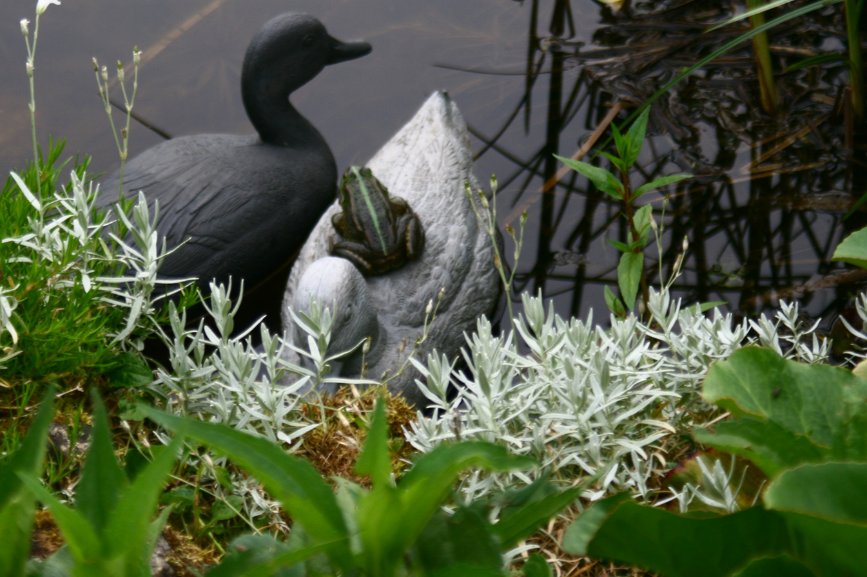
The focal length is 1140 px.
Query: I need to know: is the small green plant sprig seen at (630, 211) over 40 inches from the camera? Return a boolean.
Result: False
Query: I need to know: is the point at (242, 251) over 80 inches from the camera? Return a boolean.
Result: False
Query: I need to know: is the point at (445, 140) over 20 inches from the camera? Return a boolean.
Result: True
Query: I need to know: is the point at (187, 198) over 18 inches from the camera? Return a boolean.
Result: True
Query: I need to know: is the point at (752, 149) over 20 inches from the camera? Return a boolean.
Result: True
